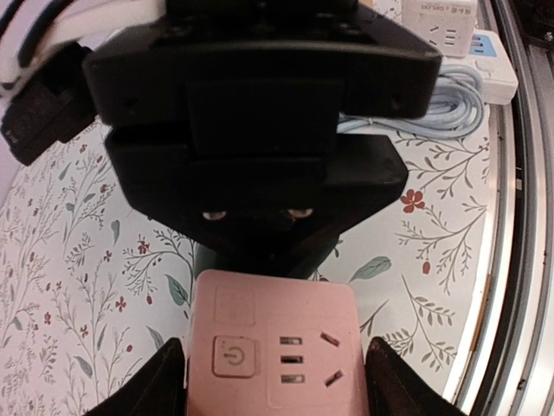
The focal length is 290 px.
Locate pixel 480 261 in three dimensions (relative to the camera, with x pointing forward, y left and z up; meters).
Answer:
(0.167, -0.142, -0.040)

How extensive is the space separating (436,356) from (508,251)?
9.4 centimetres

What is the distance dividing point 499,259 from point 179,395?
214 millimetres

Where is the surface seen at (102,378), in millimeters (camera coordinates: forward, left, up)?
(211, 161, -163)

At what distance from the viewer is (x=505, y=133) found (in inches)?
7.56

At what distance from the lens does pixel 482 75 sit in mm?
182

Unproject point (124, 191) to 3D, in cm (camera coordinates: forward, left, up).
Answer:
(6.1, 3.4, 0.3)

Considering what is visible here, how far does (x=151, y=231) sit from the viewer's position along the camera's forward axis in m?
0.256

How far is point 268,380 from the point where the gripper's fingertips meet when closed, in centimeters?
1.7

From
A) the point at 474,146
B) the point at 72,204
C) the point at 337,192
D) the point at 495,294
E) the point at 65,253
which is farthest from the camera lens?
the point at 72,204

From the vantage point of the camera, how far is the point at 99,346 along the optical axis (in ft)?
0.737

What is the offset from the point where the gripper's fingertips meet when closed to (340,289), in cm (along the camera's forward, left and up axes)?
(0.9, -2.3, 2.2)

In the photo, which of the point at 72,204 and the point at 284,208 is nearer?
the point at 284,208

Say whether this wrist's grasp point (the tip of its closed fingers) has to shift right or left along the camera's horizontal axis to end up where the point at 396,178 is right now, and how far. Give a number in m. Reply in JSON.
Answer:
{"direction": "right", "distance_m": 0.027}

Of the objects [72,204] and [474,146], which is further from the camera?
[72,204]

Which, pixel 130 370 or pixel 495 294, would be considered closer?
pixel 495 294

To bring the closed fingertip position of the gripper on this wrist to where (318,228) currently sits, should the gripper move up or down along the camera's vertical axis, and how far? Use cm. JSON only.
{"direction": "up", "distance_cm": 4.6}

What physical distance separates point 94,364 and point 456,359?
303 millimetres

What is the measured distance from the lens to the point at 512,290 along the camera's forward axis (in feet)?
0.511

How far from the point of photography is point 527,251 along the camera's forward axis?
0.155m

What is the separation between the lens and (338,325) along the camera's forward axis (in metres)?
0.093

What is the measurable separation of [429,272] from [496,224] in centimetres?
6.8

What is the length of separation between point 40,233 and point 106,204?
14.9 cm

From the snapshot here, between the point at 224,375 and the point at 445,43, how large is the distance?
0.851ft

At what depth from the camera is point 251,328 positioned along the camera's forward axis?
85mm

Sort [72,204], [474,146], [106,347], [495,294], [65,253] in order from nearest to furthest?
[495,294] < [474,146] < [106,347] < [65,253] < [72,204]

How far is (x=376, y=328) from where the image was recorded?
0.560ft
